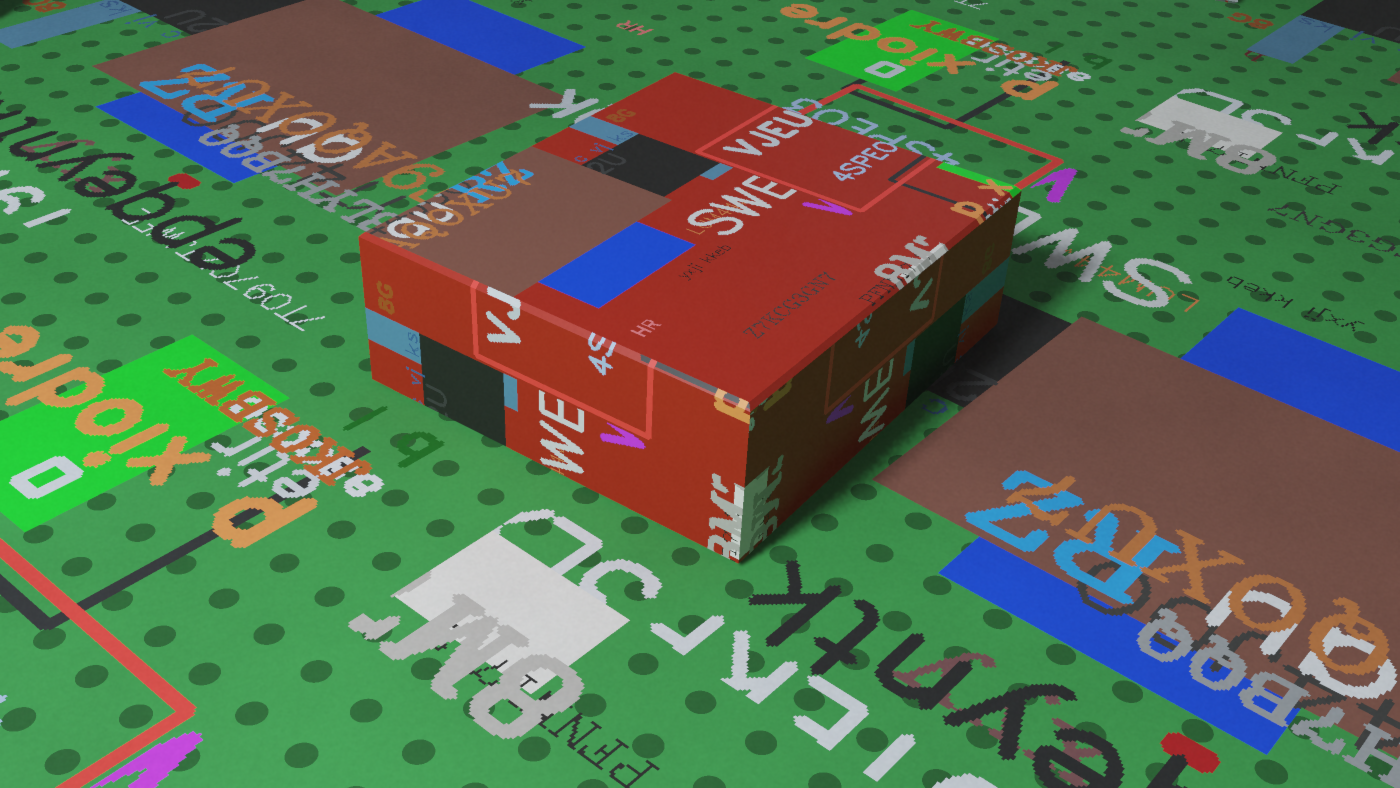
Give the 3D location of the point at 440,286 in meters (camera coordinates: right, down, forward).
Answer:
(-0.039, -0.016, 0.230)

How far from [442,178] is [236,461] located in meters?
0.097

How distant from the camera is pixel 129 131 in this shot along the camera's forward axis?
323 mm

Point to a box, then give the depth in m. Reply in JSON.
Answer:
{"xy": [689, 301], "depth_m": 0.223}

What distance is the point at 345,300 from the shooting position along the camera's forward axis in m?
0.272

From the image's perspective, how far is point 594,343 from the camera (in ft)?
0.705

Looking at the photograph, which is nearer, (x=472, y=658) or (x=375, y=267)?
(x=472, y=658)

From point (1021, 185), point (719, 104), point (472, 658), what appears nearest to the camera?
point (472, 658)

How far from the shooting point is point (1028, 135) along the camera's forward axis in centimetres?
34.0

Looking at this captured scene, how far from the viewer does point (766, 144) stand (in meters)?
0.267

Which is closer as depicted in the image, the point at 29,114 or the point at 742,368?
the point at 742,368

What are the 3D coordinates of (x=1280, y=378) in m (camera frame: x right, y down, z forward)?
(0.101, -0.003, 0.265)

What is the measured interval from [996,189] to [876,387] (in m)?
0.045

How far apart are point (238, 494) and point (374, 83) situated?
0.148 meters

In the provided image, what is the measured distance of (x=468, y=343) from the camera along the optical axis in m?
0.232

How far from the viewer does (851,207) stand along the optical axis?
249 mm

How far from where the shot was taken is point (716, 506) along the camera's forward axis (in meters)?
0.215
